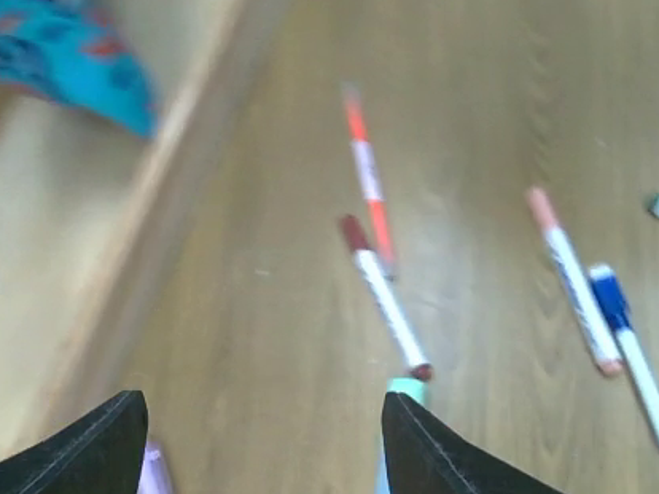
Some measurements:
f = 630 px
Question: Identify the one nearer the gripper fingertips: the orange pen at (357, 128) or the purple highlighter.
Answer: the purple highlighter

